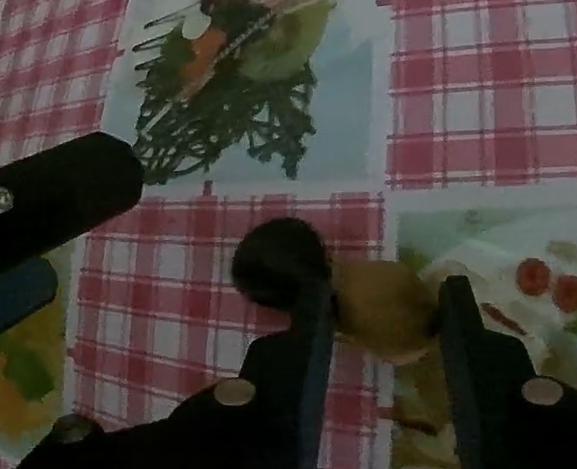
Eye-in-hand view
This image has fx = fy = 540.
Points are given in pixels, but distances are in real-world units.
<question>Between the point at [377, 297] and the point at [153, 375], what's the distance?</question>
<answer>Around 94 mm.</answer>
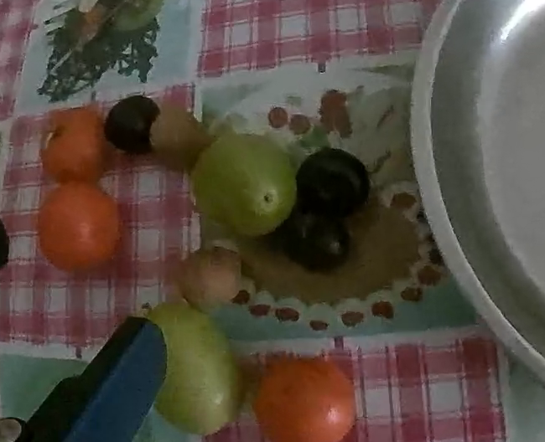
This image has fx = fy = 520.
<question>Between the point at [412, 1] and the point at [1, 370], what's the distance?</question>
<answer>Around 279 mm.</answer>
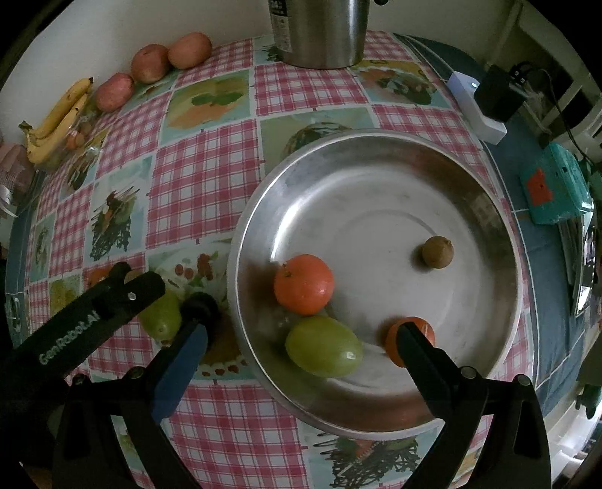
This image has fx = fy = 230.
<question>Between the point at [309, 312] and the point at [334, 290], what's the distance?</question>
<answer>Around 35 mm.</answer>
